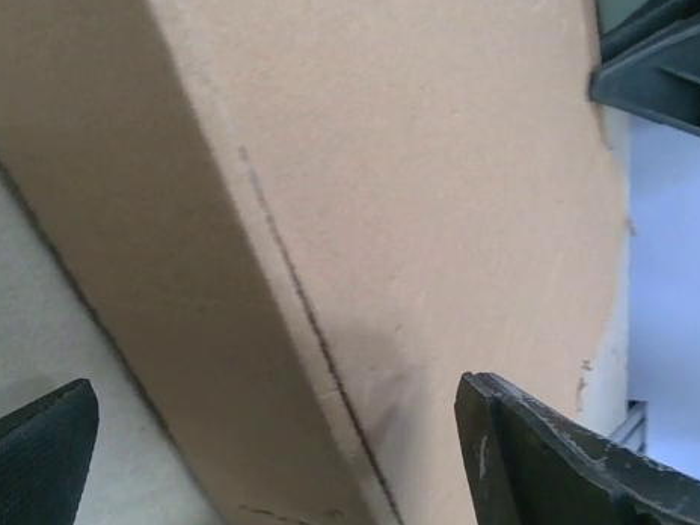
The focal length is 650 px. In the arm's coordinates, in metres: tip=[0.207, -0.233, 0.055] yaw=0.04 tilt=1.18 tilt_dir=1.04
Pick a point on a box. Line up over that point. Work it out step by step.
Box: at (272, 91)
Going straight down, the gripper lands at: (285, 385)
Gap right in the image ≈ -0.027 m
Gap up in the image ≈ 0.056 m
Image right, in the arm's axes = (cos(yaw), sin(yaw)) = (cos(0.04), sin(0.04)) = (0.999, 0.040)
Image up, in the arm's axes = (-sin(yaw), cos(yaw)) = (-0.040, 0.999)
Move = gap right × image right + gap up × image up = -0.027 × (0.999, 0.040) + 0.056 × (-0.040, 0.999) = (-0.029, 0.055) m
Target = tip + move = (0.207, -0.233) + (-0.029, 0.055) = (0.178, -0.178) m
Length of the move = √((-0.029)² + 0.055²) = 0.062 m
Lined up before moving (within 0.02 m)? 0.062 ≥ 0.02, so no
